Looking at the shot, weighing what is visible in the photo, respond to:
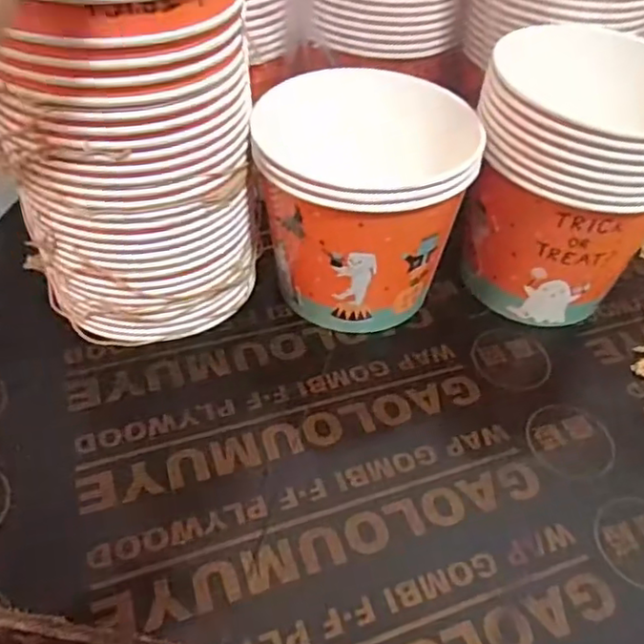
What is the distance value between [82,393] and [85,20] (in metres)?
0.244

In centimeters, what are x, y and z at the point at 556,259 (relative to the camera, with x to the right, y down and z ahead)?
(17.7, -4.7, 46.7)

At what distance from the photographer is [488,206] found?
19.06 inches

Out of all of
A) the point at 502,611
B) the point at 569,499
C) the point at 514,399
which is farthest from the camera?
the point at 514,399

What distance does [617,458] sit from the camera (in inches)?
17.46

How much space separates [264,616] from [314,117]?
0.347 metres

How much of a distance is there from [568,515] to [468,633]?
10.8 cm

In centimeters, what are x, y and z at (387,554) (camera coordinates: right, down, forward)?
(4.1, 14.4, 38.3)

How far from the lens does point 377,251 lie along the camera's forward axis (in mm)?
440

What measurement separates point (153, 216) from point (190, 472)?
0.173 m

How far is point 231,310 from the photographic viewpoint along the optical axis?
516 mm

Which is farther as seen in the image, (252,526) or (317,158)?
(317,158)

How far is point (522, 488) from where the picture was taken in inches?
16.45

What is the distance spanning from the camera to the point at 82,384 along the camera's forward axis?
0.462 meters

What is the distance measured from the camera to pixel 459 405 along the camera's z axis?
46.4 cm

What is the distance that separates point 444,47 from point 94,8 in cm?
35.7

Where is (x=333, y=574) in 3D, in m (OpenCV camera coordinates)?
(0.007, 0.151, 0.373)

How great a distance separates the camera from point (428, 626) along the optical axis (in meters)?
0.356

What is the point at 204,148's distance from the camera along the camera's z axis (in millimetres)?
419

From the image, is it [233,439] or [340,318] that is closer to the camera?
[233,439]

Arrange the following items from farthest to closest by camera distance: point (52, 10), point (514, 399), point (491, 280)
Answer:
point (491, 280) > point (514, 399) > point (52, 10)

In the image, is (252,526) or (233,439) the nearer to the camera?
(252,526)

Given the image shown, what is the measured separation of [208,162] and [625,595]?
38.0 cm
